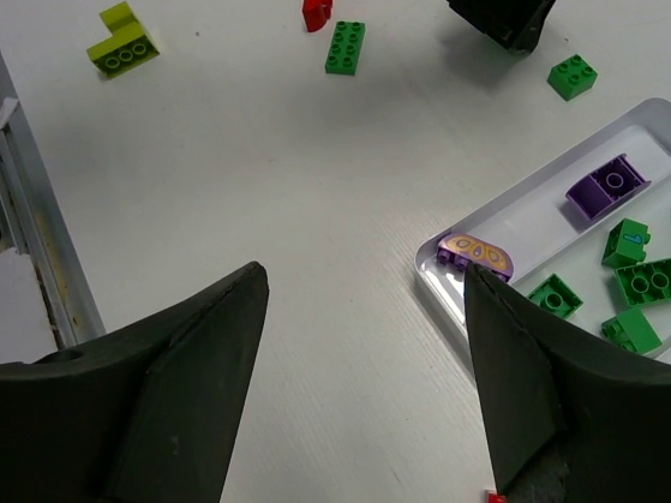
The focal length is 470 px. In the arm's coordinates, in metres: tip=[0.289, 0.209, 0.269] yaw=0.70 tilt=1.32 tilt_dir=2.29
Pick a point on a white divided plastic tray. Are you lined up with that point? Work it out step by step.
White divided plastic tray: pixel (529, 221)
Where the gripper would land if it went straight down: (396, 375)
Error right in the image ~ 0.119 m
Error up in the image ~ 0.130 m
Image right, in the arm's axes = (cos(yaw), sin(yaw)) = (cos(0.70), sin(0.70)) = (0.765, 0.644)
Image up, in the arm's axes = (-sin(yaw), cos(yaw)) = (-0.644, 0.765)
Move = error right * image right + error up * image up = 0.119 * (0.765, 0.644) + 0.130 * (-0.644, 0.765) = (0.007, 0.176) m
Target = tip + move = (0.289, 0.209) + (0.007, 0.176) = (0.296, 0.385) m
Distance to move = sqrt(0.007**2 + 0.176**2) = 0.176 m
Lined up (within 0.02 m)? 0.176 >= 0.02, so no
